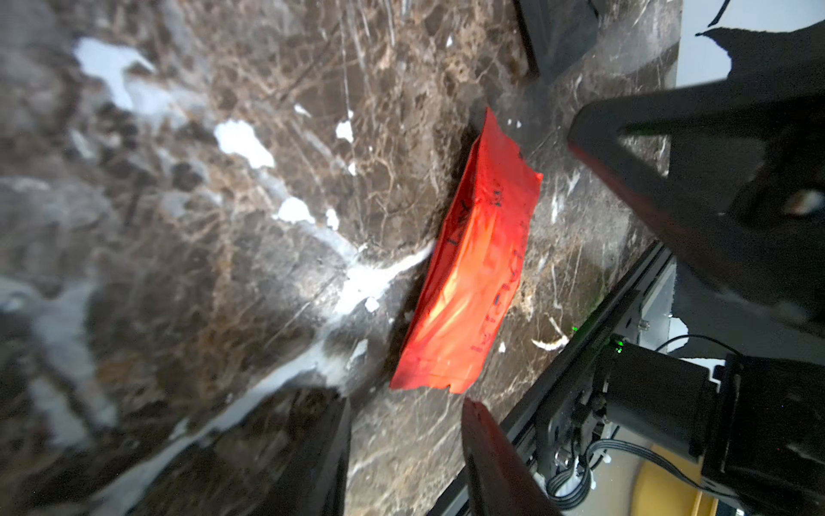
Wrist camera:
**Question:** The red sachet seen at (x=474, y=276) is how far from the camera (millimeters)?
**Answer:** Estimated at 105 millimeters.

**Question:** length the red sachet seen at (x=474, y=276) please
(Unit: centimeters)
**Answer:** I'd put the red sachet seen at (x=474, y=276) at 9.9 centimeters.

